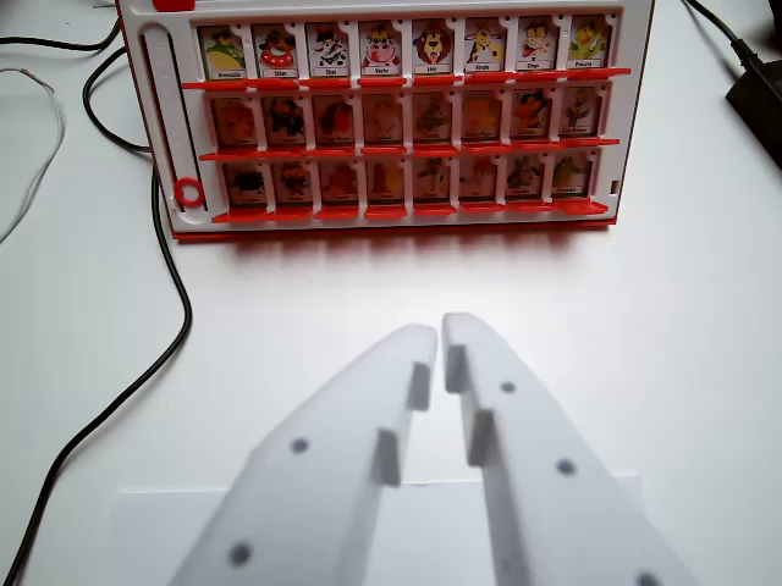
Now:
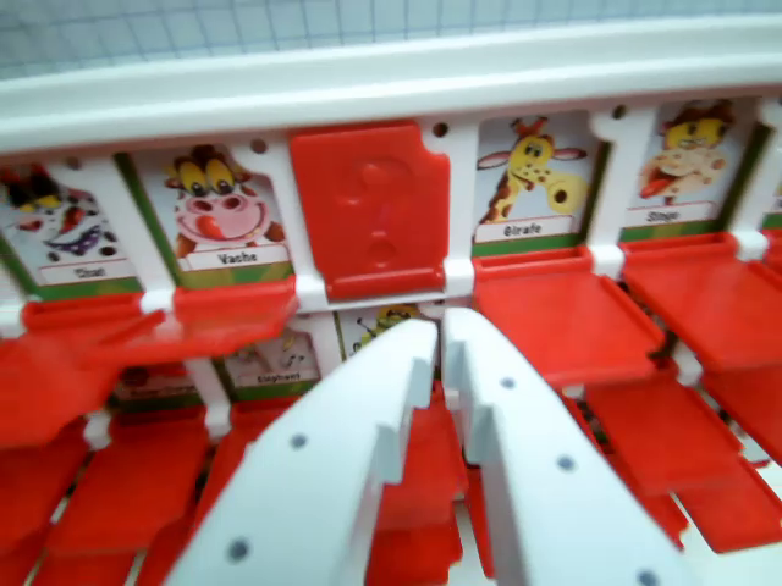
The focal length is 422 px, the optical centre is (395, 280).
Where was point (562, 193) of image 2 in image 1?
[495, 52]
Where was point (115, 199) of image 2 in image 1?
[354, 37]
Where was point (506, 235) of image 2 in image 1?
[476, 69]
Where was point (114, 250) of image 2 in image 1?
[342, 63]
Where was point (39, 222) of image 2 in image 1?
[322, 48]
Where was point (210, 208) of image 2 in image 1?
[377, 48]
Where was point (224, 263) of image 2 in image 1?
[376, 72]
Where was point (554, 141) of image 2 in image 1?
[490, 30]
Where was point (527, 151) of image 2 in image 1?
[481, 34]
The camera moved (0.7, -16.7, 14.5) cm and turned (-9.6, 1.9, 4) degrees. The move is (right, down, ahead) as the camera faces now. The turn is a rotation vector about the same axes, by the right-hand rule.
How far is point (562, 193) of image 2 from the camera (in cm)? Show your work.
In image 1: (495, 52)
Lens distortion: small
Corrected for the turn = (495, 52) rotated by (9.6, -1.9, -4) degrees = (471, -54)
Parallax in y = -54 − 193 = -247 px
Pixels from centre = -54 − 280 = -334 px
Depth = (focal length × move down − pixels from centre × move ahead) ÷ parallax = (422 × (-16.7) − (-334) × 14.5) ÷ (-247) = (-7047.4 − (-4843)) ÷ (-247) = -2204.4 ÷ (-247) = 8.9 cm
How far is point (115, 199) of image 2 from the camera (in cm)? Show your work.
In image 1: (354, 37)
Lens distortion: small
Corrected for the turn = (354, 37) rotated by (9.6, -1.9, -4) degrees = (312, -65)
Parallax in y = -65 − 199 = -264 px
Pixels from centre = -65 − 280 = -345 px
Depth = (focal length × move down − pixels from centre × move ahead) ÷ parallax = (422 × (-16.7) − (-345) × 14.5) ÷ (-264) = (-7047.4 − (-5002.5)) ÷ (-264) = -2044.9 ÷ (-264) = 7.7 cm
